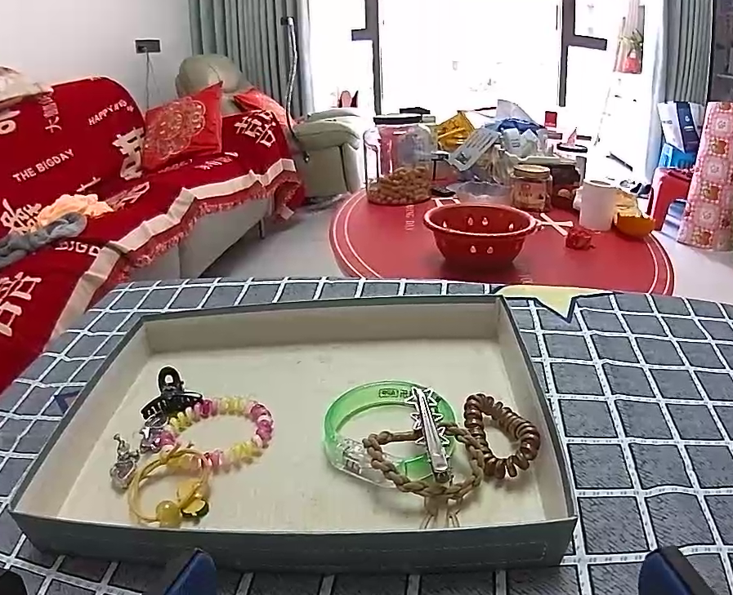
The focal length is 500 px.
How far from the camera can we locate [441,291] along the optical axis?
0.459 meters

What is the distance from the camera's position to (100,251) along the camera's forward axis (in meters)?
1.128

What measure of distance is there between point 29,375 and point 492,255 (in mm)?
638

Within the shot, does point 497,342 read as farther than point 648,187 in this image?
No

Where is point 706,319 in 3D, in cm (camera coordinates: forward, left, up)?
(38.9, -31.0, -0.5)

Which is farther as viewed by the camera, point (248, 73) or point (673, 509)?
point (248, 73)

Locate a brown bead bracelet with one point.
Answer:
(506, 437)

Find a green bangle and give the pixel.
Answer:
(352,406)

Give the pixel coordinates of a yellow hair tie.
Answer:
(165, 496)

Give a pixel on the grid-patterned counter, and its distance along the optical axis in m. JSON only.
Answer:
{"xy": [685, 424], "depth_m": 0.270}

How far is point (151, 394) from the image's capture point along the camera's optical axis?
1.125 ft

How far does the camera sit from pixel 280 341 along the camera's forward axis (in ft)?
1.259

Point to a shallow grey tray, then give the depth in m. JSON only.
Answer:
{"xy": [293, 547], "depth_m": 0.190}

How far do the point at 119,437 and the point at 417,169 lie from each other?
3.242 feet

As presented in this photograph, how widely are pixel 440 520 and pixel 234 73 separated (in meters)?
3.045

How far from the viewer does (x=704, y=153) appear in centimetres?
200.1

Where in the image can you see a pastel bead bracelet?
[231, 428]

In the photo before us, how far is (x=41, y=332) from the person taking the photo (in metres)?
0.898

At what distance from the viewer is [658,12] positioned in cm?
247.4

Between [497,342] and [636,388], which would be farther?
[497,342]

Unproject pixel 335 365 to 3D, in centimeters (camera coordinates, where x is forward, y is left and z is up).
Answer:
(35.2, 2.2, -4.7)

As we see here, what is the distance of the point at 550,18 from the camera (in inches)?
153.66

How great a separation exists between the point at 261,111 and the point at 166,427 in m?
2.140
